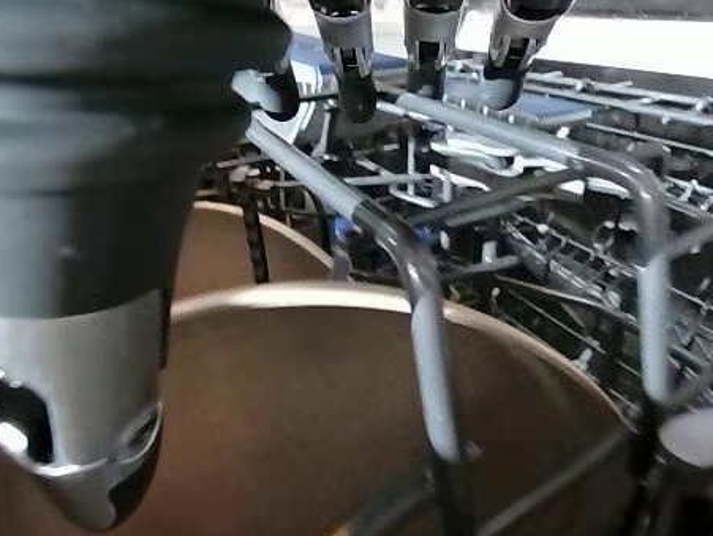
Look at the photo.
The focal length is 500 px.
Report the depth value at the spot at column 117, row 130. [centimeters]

The spot at column 117, row 130 sits about 5.2 centimeters away.

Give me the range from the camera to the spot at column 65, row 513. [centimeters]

Maybe 8.2 centimeters.

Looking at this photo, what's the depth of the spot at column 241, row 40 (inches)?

Looks like 2.0 inches.

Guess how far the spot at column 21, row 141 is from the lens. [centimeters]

Roughly 4.6 centimeters.

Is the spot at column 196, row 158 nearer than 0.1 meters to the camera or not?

yes

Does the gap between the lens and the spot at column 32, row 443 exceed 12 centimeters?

no

